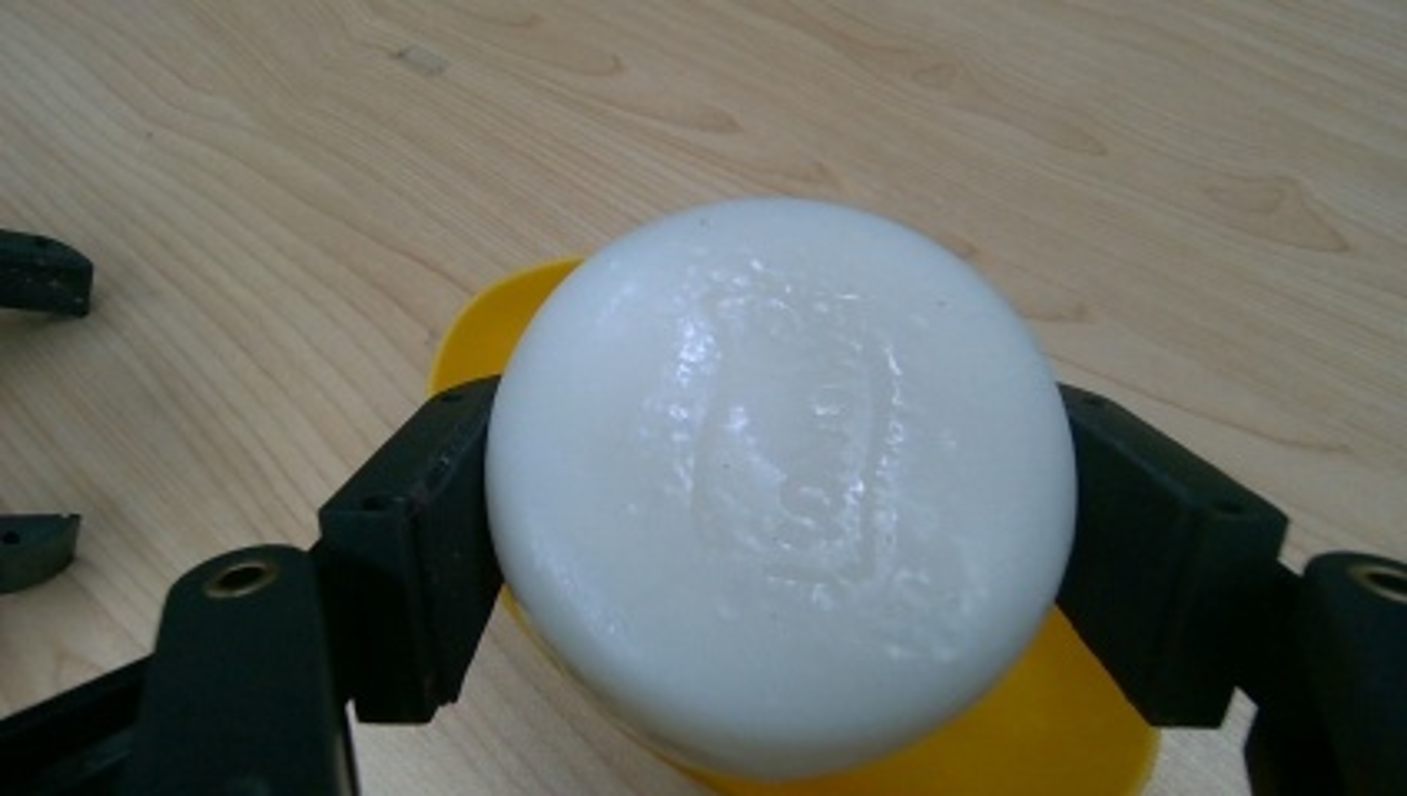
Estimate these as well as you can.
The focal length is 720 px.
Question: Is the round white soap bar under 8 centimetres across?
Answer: Yes

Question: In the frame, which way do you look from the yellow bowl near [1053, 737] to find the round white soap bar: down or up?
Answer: Up

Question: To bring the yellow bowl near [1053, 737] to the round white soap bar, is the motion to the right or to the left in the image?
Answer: Left

